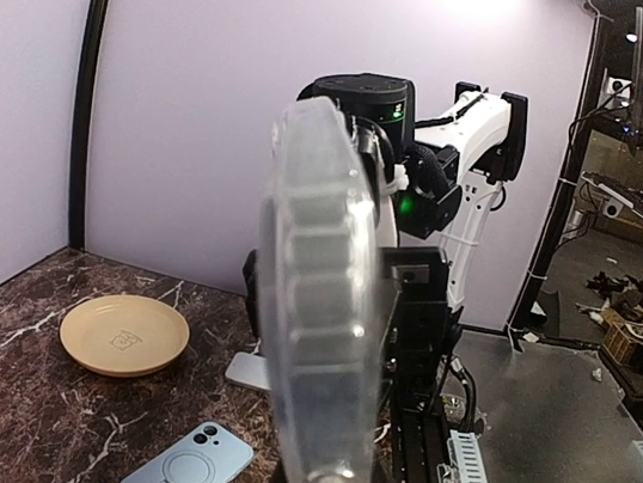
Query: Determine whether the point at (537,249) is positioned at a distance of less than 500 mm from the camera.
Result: no
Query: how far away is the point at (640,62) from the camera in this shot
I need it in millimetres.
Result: 490 mm from the camera.
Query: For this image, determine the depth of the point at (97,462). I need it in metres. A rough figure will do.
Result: 0.36 m from the camera.
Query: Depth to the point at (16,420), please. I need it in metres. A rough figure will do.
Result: About 0.36 m from the camera.
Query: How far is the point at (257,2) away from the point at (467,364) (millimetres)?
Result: About 775 mm apart.
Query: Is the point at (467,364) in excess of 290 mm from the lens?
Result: yes
